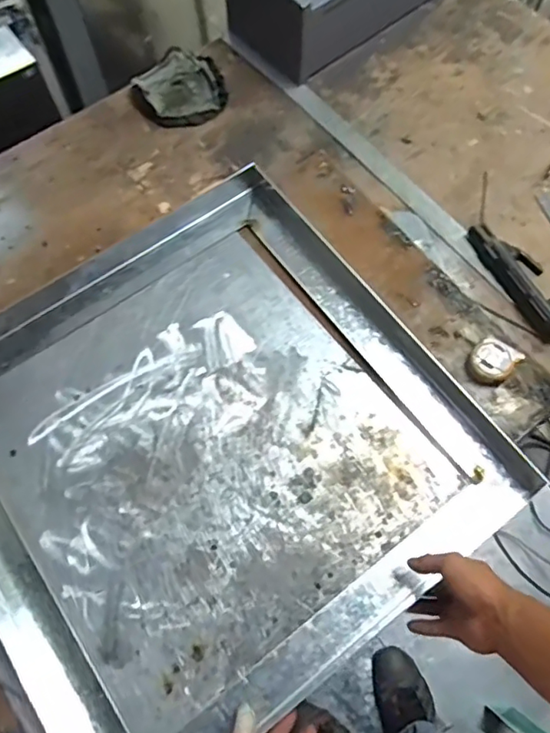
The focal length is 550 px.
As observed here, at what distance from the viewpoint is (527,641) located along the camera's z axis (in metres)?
0.471

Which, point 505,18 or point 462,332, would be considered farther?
point 505,18

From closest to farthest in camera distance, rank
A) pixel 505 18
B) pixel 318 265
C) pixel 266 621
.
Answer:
pixel 266 621
pixel 318 265
pixel 505 18

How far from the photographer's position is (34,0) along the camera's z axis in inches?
54.01

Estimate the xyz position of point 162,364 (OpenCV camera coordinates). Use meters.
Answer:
(-0.160, -0.003, 0.780)

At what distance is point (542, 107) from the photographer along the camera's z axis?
3.223ft

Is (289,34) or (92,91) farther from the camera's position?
(92,91)

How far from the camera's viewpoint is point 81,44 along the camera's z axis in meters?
1.471

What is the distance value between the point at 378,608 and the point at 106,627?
32.7 centimetres

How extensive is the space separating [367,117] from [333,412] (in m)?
0.571

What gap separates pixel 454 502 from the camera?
0.703m

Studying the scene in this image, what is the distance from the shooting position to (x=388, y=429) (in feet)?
2.444

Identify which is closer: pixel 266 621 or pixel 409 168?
pixel 266 621

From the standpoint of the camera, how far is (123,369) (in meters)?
0.780

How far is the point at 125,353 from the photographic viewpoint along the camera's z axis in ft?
2.588

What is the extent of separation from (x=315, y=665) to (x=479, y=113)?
92.5 cm

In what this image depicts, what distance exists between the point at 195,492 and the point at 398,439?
27.8 centimetres

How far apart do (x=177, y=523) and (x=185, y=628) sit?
12.2cm

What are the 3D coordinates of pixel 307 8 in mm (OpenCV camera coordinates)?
(53, -582, 895)

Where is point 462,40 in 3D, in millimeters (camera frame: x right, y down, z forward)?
(361, -626, 1056)

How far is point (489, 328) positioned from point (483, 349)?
5.1 cm

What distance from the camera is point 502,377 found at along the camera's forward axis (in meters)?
0.749

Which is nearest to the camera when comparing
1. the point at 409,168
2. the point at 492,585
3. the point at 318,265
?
the point at 492,585
